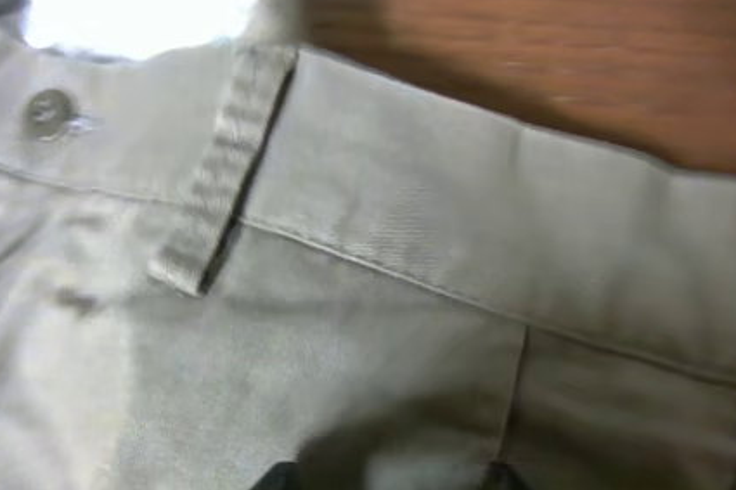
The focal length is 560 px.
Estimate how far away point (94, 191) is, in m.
0.14
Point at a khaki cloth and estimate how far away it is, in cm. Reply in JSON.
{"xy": [409, 296], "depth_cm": 10.3}
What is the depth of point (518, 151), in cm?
10.5
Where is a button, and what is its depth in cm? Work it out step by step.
Location: (52, 111)
Endpoints: (29, 133), (67, 95)
Apparent size = √((67 - 29)² + (133 - 95)²) = 54 px
Real size ≈ 1.5 cm
Distance = focal length · real size / apparent size = 560 · 1.5 / 54 = 15.6 cm
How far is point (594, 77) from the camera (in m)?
0.12
